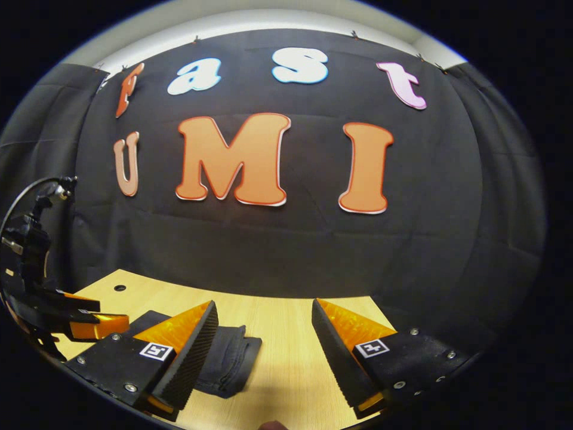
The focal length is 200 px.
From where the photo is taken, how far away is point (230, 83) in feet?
1.461

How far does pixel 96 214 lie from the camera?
1.783 ft

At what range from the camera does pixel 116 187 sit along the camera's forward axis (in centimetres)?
53.7

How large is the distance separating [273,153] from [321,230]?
28.0 centimetres

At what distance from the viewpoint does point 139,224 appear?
571 mm

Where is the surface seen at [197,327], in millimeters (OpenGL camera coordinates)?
(-55, -84, -94)

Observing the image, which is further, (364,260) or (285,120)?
(364,260)

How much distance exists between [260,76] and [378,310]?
3.147 feet

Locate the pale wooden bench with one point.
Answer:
(283,370)

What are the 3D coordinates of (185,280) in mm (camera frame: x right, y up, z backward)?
(-383, -290, -620)

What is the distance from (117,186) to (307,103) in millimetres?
777

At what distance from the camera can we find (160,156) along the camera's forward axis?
0.500 metres

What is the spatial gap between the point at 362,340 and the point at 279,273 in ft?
1.751

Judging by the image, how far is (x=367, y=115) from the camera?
46.4 centimetres

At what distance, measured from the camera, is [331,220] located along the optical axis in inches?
21.23

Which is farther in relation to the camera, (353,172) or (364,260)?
(364,260)

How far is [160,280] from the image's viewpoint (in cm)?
61.9

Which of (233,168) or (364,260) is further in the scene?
(364,260)
